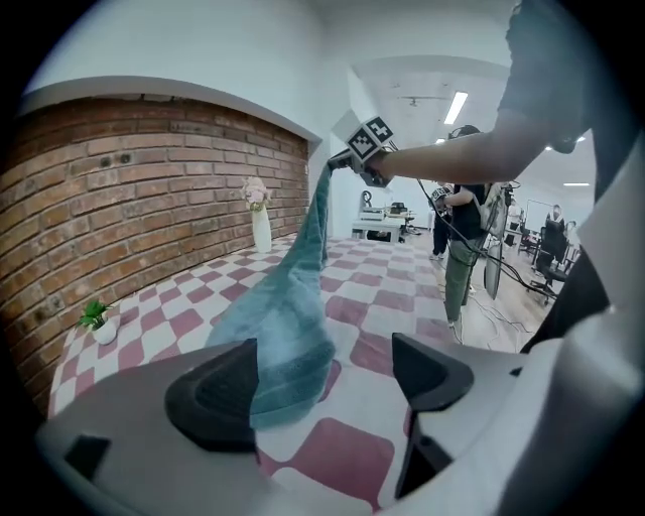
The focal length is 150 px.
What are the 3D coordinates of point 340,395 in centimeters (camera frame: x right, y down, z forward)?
(1.7, 15.7, 14.3)

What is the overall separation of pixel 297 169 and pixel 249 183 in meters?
0.571

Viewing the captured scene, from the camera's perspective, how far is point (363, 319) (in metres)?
0.264

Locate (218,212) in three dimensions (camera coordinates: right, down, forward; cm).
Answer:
(-47.2, -21.6, 56.8)

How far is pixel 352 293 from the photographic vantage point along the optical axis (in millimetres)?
344

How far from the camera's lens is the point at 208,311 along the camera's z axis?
275 mm

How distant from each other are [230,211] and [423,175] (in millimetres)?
743

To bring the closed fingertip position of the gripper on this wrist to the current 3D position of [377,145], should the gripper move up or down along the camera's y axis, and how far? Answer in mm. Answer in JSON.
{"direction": "up", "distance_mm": 292}

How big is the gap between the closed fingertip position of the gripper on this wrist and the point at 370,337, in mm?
150

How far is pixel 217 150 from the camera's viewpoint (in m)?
0.487

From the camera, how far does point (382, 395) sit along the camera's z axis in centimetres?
13.8

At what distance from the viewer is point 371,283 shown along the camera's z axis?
384mm

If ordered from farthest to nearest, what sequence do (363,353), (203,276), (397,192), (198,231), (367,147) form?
(397,192)
(198,231)
(203,276)
(367,147)
(363,353)

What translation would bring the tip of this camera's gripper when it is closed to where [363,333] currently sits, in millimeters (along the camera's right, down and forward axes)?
(54, 66, 125)

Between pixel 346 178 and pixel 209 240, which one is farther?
pixel 346 178

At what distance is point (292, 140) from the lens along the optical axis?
33.83 inches

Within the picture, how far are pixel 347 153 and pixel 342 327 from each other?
0.393m

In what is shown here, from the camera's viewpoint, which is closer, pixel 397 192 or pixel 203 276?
pixel 203 276

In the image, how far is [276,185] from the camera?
83.9cm

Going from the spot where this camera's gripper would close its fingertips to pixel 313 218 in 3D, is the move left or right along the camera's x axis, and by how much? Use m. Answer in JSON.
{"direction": "left", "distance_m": 0.041}

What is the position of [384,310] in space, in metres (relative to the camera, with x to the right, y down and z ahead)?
(0.116, 0.099, 0.284)

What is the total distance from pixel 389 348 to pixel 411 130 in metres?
5.043

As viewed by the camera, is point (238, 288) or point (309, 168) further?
point (309, 168)

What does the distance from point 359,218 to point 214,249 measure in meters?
1.558

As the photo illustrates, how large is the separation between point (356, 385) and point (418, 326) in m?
0.158

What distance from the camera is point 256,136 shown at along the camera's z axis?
629 mm

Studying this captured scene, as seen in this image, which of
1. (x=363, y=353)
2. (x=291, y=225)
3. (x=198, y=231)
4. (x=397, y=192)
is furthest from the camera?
(x=397, y=192)
